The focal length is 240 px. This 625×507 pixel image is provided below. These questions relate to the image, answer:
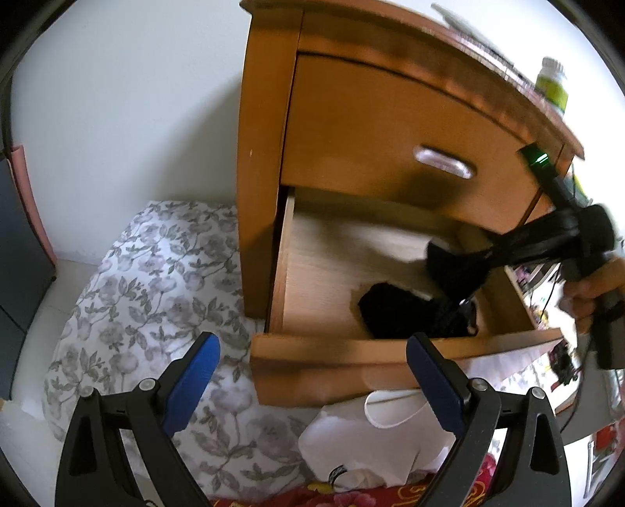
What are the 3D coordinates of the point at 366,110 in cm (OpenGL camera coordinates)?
(5.4, 15.5, -19.4)

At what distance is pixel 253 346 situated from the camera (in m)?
0.131

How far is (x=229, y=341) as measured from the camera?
395 mm

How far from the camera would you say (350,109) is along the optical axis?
0.195 meters

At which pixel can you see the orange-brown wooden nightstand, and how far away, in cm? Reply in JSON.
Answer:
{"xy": [265, 156], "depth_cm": 22.6}

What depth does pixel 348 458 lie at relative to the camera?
20.0 cm

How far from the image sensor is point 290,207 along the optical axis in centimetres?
29.2

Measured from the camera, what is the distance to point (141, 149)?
1.744 feet

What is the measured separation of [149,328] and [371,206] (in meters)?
0.474

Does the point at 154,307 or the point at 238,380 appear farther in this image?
the point at 154,307

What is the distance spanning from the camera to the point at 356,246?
35.9cm

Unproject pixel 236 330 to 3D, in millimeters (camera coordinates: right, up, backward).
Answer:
(-137, -114, -413)

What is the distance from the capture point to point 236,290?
0.471 meters

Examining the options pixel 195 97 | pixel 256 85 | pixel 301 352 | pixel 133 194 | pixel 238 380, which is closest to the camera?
pixel 301 352

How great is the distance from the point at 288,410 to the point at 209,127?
2.197 feet

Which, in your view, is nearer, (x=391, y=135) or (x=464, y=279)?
(x=391, y=135)

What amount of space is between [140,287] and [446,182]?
0.587 meters

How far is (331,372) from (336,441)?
0.146 meters
